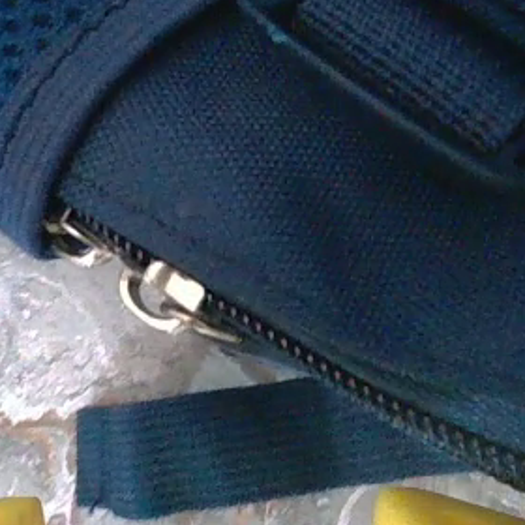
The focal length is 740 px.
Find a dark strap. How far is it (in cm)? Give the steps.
Pixel: (255, 443)
Edges: (256, 387), (271, 497)
Span in the image = sqrt((271 - 256)^2 + (497 - 387)^2) = 111 px
Real span: about 2.3 cm
Depth = focal length * real span / span in the image = 740 * 2.3 / 111 = 15.3 cm
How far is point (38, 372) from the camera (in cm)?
20.6
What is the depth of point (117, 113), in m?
0.075
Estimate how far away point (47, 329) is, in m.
0.207
